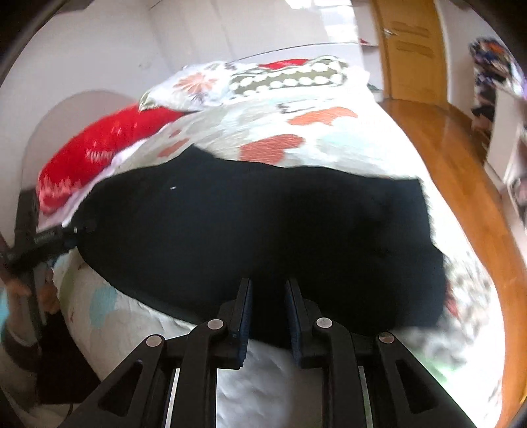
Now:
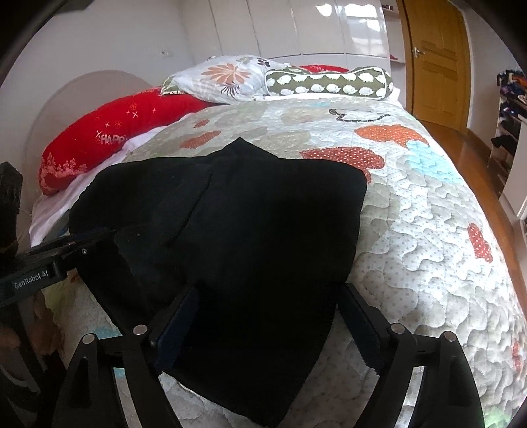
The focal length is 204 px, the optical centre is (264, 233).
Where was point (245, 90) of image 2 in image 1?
[214, 96]
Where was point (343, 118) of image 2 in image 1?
[287, 110]
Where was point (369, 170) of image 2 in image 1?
[286, 150]
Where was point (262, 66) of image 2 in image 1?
[228, 71]
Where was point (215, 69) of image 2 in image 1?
[185, 80]
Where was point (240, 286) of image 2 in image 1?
[177, 238]
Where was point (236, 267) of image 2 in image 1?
[176, 228]
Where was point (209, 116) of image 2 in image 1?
[182, 125]
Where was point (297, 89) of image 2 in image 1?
[258, 88]
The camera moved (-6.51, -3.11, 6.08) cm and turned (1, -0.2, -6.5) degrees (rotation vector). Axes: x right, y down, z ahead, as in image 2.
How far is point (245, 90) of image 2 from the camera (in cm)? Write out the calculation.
In image 1: (214, 96)
Lens distortion: too large to triangulate
Estimated depth: about 59.1 cm
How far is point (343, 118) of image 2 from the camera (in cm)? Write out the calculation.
In image 1: (287, 110)
Lens distortion: too large to triangulate
Estimated depth: about 30.3 cm
